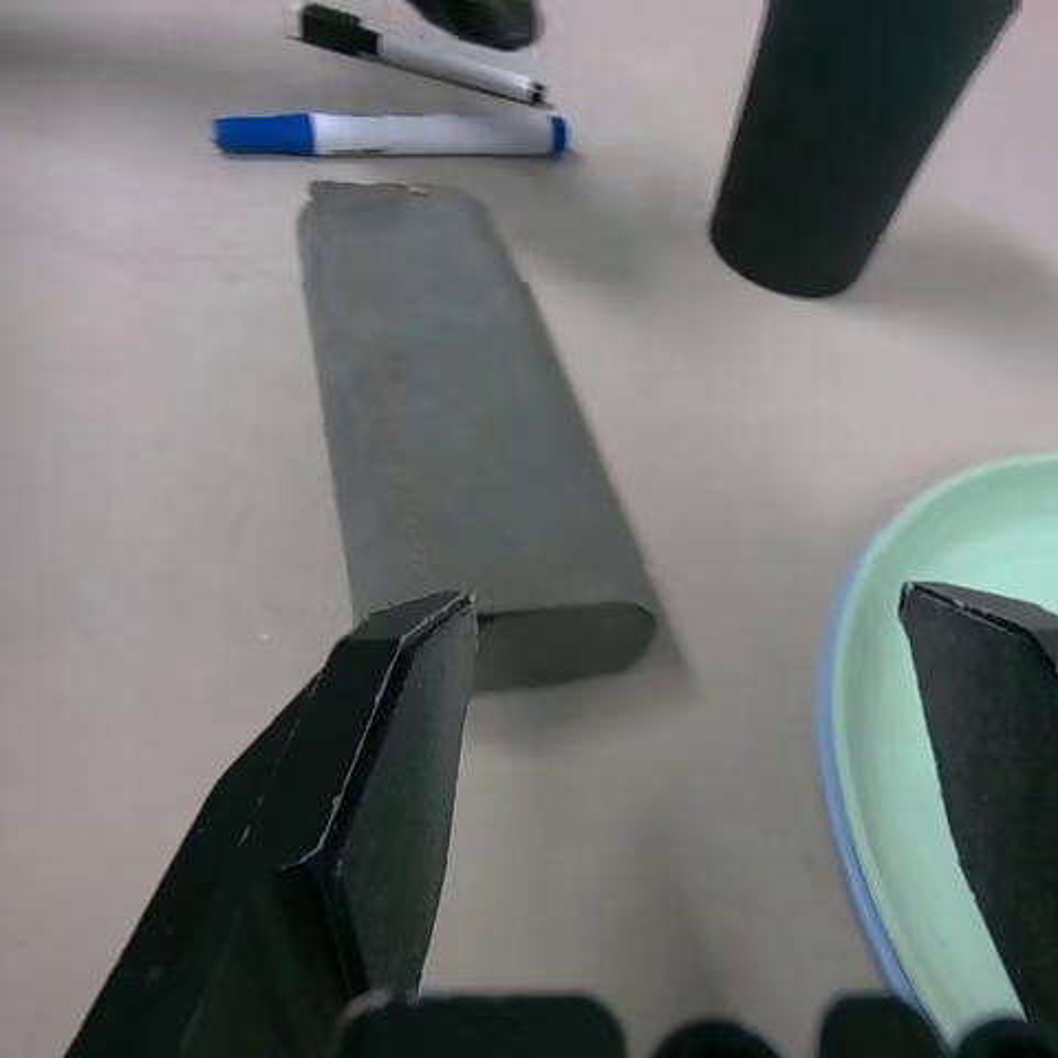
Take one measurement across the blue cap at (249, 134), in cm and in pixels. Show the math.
Actual size ≈ 3.2 cm
Opposite edges: (214, 134), (314, 134)
Size in pixels = 314 - 214 = 100 px
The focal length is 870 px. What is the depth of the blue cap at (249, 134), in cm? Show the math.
Depth = focal length · actual size / size in pixels = 870 · 3.2 / 100 = 27.8 cm
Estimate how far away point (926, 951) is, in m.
0.15
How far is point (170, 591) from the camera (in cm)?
18.2
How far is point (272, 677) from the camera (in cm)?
17.5
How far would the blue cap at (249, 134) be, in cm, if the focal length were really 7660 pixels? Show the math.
Depth = focal length · actual size / size in pixels = 7660 · 3.2 / 100 = 245.1 cm
